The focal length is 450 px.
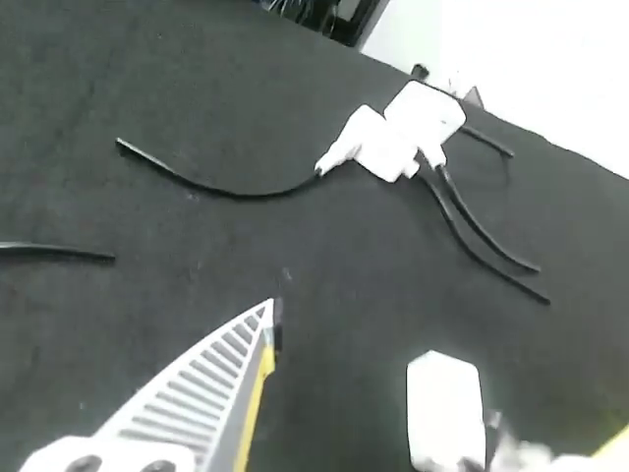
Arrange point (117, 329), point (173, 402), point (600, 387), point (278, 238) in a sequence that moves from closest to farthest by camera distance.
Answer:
point (173, 402), point (117, 329), point (278, 238), point (600, 387)

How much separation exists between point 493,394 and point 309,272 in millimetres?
119

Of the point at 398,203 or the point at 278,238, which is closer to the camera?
the point at 278,238

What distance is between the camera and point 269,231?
0.789ft

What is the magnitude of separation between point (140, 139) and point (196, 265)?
0.081m

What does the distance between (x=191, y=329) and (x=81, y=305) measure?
44 mm

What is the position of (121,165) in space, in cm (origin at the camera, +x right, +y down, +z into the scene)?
(-9.2, -3.4, 22.5)

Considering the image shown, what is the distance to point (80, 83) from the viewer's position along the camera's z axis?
0.246 meters

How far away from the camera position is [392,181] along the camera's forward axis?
0.311 metres

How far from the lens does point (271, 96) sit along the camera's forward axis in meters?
0.311

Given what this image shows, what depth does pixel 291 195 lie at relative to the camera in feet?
0.863

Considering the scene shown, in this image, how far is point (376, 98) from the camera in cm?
36.9

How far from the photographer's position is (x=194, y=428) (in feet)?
0.283

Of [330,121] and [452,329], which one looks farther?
[330,121]

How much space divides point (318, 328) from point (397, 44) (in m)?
1.244

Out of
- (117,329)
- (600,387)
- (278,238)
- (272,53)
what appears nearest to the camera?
(117,329)

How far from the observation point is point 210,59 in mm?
307

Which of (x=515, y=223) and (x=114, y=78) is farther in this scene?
(x=515, y=223)

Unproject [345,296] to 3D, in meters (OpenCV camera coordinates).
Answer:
(0.022, 0.034, 0.237)

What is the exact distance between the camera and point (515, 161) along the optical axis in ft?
1.323

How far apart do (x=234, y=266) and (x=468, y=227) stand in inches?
7.11

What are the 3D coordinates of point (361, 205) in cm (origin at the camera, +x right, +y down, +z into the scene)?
(3.7, -1.8, 28.4)

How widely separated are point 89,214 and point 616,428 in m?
0.318
